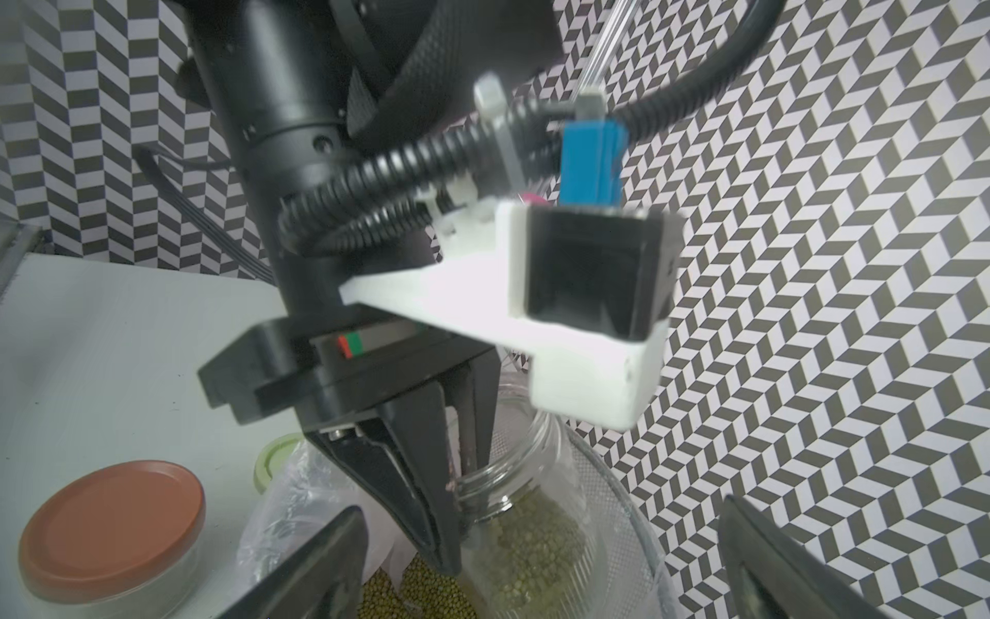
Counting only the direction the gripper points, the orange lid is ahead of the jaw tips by 0.096 metres.
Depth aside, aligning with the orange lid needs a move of 0.287 metres to the left and 0.142 metres down.
